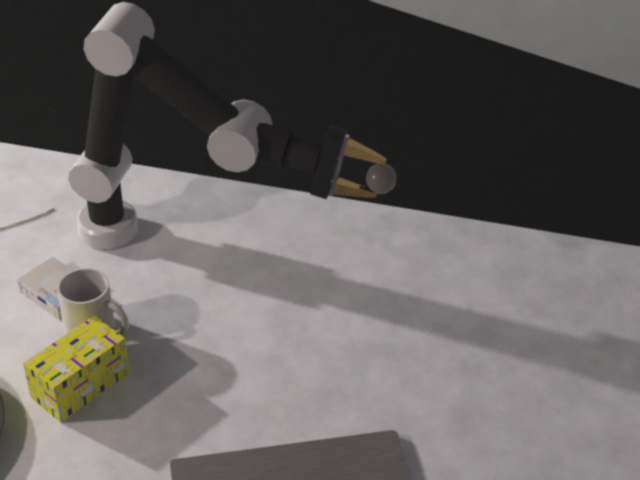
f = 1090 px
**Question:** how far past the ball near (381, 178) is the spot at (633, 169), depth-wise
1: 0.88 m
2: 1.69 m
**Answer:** 2: 1.69 m

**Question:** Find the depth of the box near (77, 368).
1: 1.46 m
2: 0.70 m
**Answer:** 1: 1.46 m

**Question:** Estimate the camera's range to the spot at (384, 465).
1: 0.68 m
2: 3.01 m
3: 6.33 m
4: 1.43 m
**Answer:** 4: 1.43 m

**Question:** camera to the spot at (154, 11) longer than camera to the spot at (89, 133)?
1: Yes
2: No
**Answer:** 1: Yes

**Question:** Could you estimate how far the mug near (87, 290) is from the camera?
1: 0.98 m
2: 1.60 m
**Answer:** 2: 1.60 m

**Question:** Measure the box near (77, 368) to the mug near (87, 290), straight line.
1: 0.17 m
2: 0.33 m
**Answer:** 1: 0.17 m

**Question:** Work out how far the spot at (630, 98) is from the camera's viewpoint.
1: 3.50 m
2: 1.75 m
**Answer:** 1: 3.50 m

